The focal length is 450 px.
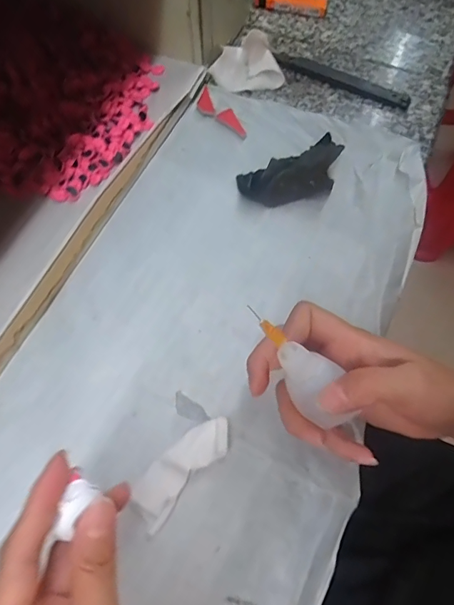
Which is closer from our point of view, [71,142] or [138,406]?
[138,406]

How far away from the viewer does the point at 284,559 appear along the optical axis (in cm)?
26.3

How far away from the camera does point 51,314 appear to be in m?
0.32

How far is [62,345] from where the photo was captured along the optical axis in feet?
1.03

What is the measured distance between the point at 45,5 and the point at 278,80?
22.2 cm

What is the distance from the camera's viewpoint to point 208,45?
415 millimetres

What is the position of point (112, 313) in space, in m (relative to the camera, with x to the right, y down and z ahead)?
(-0.084, 0.008, 0.328)

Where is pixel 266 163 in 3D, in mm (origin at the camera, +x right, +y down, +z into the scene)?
(34, -121, 387)

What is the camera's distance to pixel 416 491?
15.74 inches

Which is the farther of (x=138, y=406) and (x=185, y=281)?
(x=185, y=281)

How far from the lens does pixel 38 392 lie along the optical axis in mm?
298

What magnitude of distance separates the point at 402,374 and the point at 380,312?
0.12m

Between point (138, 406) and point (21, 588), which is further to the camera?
point (138, 406)

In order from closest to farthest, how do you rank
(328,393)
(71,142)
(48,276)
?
(328,393), (48,276), (71,142)

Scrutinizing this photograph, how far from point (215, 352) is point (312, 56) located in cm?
33.1

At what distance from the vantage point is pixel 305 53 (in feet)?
1.51

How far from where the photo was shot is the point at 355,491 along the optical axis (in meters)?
0.28

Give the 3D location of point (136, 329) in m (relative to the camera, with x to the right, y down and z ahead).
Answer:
(-0.065, 0.019, 0.323)

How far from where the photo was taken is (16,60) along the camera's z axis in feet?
1.24

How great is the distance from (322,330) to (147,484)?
0.465ft

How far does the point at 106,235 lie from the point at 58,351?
10.0 cm

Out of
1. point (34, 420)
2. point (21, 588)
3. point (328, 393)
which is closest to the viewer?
point (21, 588)

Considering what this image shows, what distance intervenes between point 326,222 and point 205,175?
112mm
